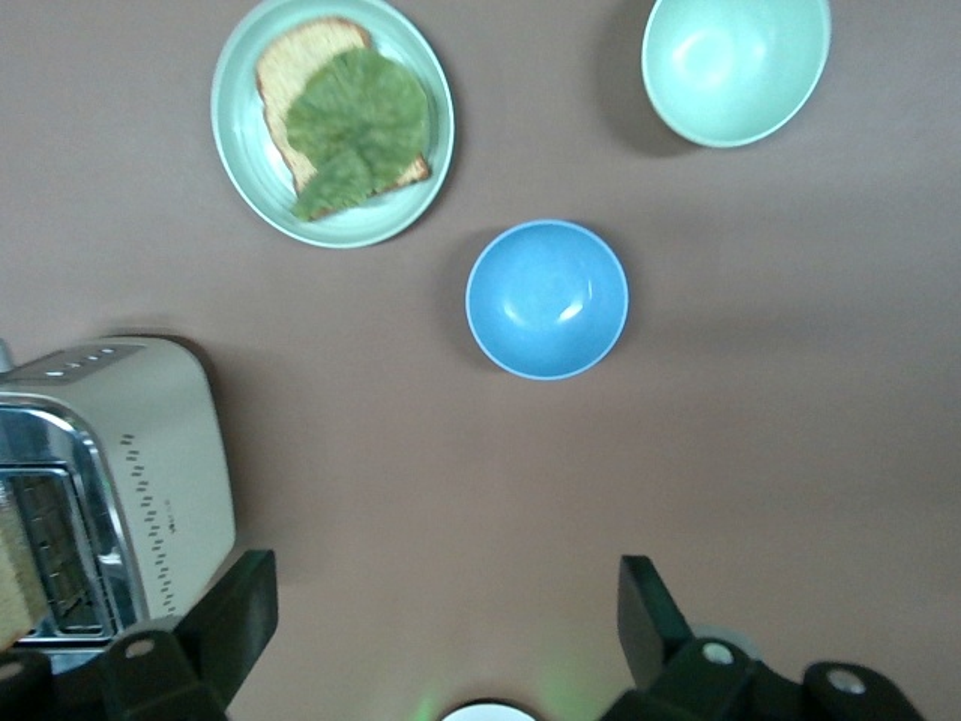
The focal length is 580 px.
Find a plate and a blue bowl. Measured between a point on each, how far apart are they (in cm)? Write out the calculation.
Plate: at (251, 161), depth ≈ 49.4 cm
Blue bowl: at (548, 284), depth ≈ 52.9 cm
Gap in the image plane ≈ 27.6 cm
Depth gap = 52.9 − 49.4 = 3.5 cm
Total distance = √(gap in the image plane² + depth gap²) = √(27.6² + 3.5²) = 27.8 cm
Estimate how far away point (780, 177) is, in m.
0.501
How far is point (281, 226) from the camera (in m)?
0.498
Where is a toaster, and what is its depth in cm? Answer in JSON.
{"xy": [114, 479], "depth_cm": 41.9}
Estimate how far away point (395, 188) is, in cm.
50.5
